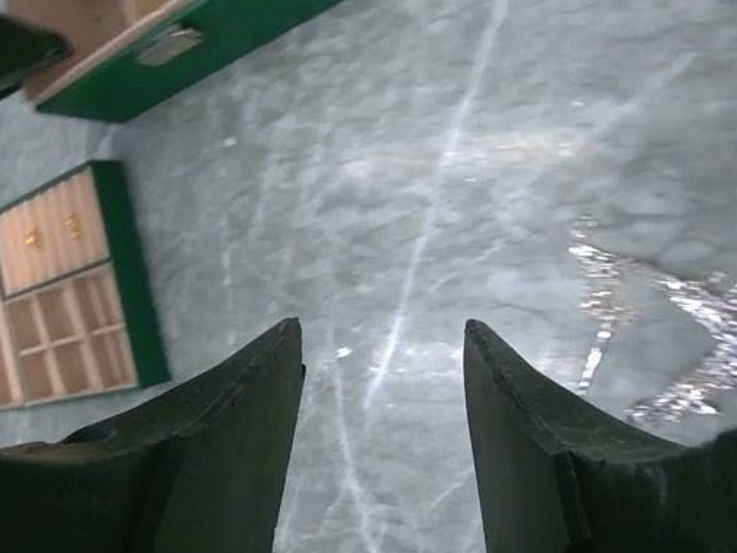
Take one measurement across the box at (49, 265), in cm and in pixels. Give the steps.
Real size ≈ 15.3 cm
Edges: (33, 192), (78, 395)
Size in the image = √((78 − 33)² + (395 − 192)²) = 208 px
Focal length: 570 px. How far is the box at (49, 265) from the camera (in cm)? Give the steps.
Depth = focal length × real size / size in the image = 570 × 15.3 / 208 = 41.9 cm
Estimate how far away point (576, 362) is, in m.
0.25
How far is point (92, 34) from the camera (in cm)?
37.1
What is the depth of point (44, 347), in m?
0.43
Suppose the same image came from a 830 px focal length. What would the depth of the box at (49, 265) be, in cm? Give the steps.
Depth = focal length × real size / size in the image = 830 × 15.3 / 208 = 61.1 cm
